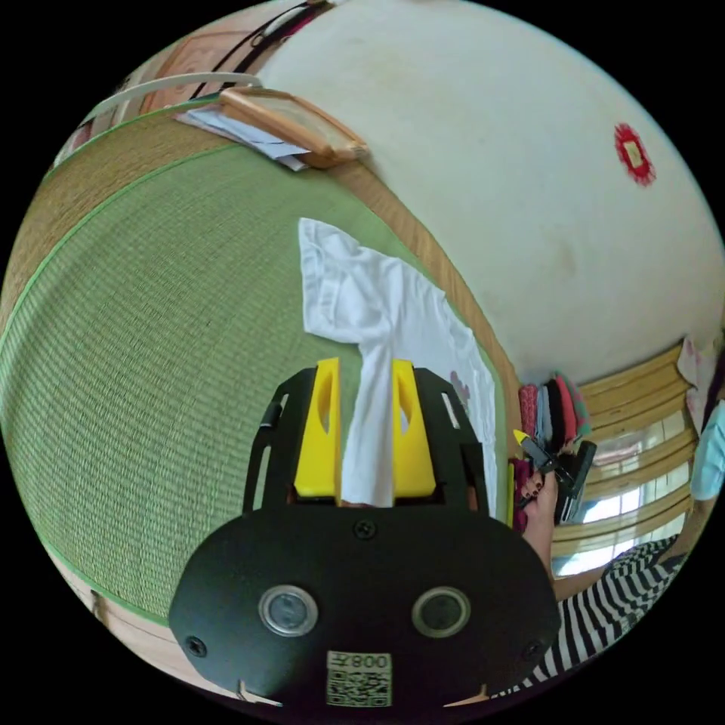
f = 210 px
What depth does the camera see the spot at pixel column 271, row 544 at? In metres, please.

0.040 m

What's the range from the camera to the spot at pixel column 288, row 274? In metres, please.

0.233 m

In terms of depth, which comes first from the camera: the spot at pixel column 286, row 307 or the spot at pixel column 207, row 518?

the spot at pixel column 207, row 518

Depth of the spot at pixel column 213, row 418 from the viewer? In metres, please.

0.146 m

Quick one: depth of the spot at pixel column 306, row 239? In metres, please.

0.261 m

